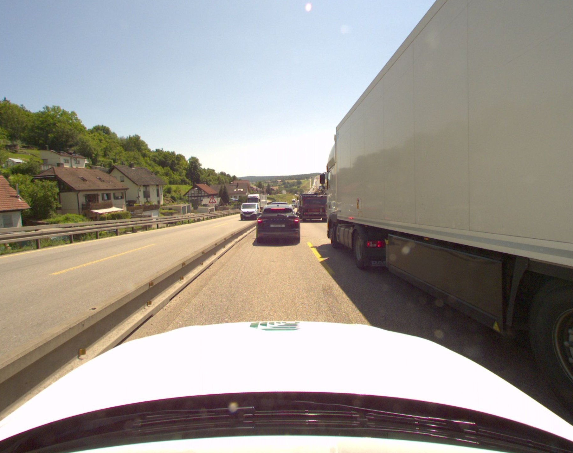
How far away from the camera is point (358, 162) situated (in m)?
7.18

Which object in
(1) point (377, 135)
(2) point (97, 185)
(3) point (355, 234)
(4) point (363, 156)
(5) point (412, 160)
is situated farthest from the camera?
(2) point (97, 185)

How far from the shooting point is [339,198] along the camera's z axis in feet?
30.9

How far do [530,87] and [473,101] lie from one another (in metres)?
0.68

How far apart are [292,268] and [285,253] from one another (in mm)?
2425

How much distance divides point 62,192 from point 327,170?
1914 inches

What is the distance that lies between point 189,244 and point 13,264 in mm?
5574

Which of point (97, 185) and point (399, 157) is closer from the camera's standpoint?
point (399, 157)

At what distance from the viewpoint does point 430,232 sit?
3.95 meters

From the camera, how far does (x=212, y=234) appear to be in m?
17.1

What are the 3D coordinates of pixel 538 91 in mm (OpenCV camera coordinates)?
(1864, -988, 2314)

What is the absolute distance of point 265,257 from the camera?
9.19m

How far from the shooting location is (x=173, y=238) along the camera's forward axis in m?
15.1

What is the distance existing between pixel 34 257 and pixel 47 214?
39.8 m

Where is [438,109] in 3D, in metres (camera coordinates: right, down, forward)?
(1.82, -1.40, 3.70)

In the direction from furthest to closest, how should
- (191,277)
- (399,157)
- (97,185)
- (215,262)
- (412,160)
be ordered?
(97,185), (215,262), (191,277), (399,157), (412,160)

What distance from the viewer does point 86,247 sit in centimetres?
1190

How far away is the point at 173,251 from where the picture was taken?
10627mm

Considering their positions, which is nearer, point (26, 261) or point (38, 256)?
point (26, 261)

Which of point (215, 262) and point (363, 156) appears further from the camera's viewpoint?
point (215, 262)

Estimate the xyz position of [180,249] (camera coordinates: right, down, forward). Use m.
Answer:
(-3.89, 0.82, 11.19)

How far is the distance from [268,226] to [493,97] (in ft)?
31.4

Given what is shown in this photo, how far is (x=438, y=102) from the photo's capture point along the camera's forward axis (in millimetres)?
3682
